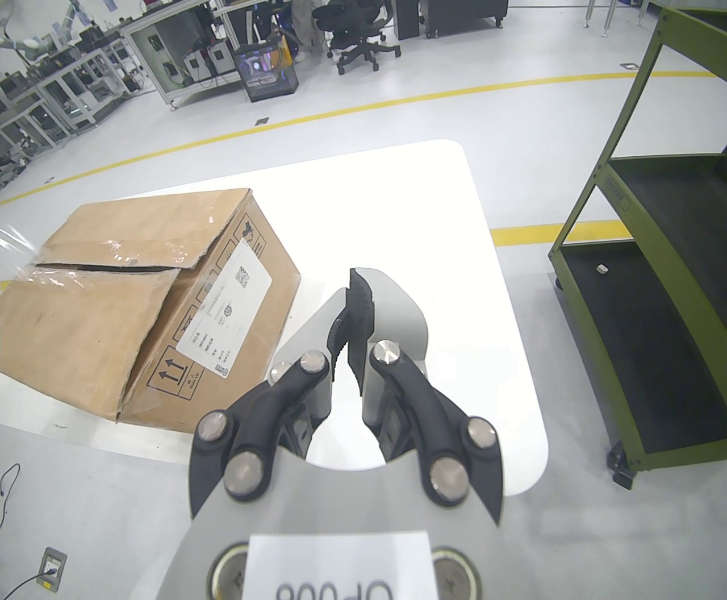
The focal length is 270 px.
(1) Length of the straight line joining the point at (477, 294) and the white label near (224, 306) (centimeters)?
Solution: 29.9
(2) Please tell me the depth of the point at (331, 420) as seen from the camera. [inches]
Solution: 11.8
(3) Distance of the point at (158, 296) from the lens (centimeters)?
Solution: 22.8
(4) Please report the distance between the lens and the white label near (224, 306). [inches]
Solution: 11.1
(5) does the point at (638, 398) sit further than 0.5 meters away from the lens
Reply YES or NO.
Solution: YES
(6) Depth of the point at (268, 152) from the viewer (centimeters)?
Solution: 198.9
